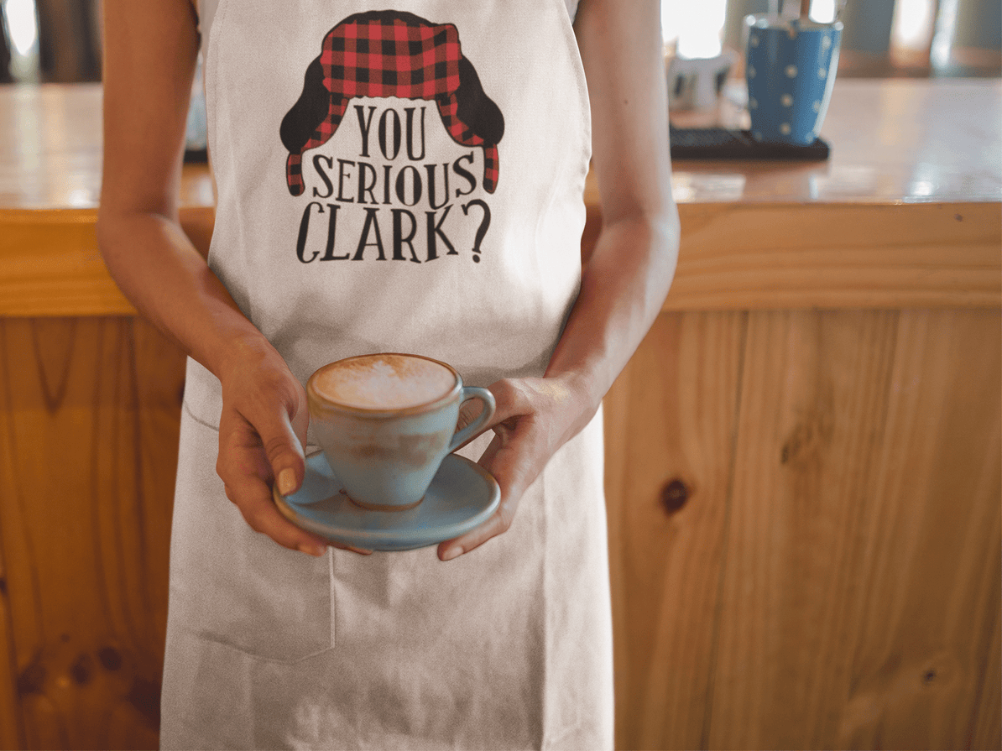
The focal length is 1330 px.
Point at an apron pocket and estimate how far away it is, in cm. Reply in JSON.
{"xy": [242, 568], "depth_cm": 108.4}
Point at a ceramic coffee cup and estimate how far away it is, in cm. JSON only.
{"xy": [389, 424], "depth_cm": 85.9}
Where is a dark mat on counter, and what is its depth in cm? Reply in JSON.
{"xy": [739, 146], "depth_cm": 136.1}
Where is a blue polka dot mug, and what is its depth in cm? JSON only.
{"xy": [789, 75], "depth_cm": 135.6}
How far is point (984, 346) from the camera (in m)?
1.286
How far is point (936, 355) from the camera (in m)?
1.289
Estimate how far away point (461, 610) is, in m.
1.089
